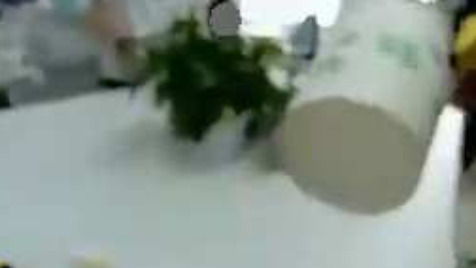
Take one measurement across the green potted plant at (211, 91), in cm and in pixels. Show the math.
Real span: about 24.9 cm
Edges: (196, 143), (229, 36)
Apparent span = sqrt((229 - 196)^2 + (143 - 36)^2) = 112 px
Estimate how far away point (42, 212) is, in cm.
60.7
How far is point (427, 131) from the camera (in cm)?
12.8
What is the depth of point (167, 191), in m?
0.752
